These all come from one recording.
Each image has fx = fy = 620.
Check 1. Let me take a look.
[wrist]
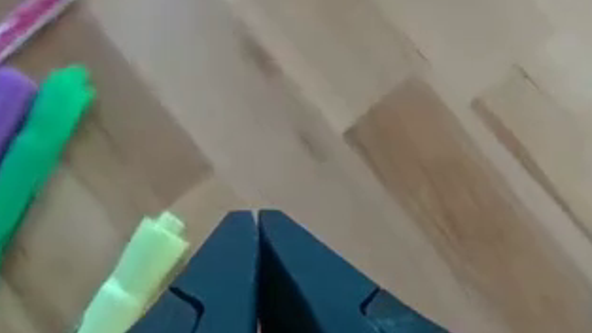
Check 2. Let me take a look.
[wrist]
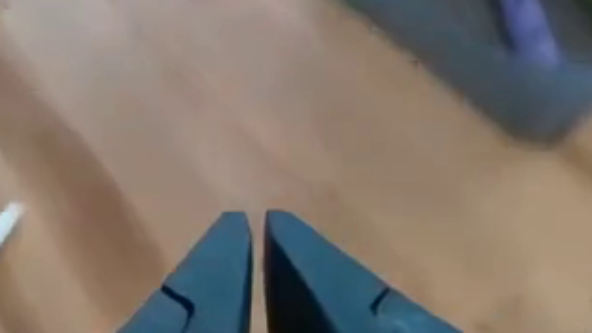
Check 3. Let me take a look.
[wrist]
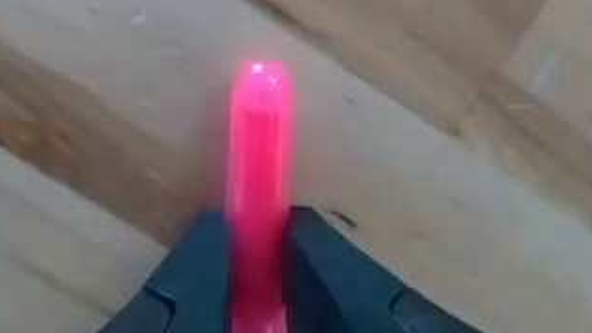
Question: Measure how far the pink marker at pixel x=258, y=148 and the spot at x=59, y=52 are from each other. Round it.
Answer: 1 inch

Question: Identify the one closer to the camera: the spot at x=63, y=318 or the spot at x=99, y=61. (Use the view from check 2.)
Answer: the spot at x=63, y=318

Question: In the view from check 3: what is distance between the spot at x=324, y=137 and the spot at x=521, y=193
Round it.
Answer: 1 inch

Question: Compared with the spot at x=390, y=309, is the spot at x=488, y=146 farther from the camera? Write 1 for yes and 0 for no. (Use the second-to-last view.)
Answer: 1

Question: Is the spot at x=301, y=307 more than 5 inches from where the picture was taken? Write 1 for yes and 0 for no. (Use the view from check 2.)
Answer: 0

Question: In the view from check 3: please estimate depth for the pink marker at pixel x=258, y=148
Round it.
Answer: 3 inches

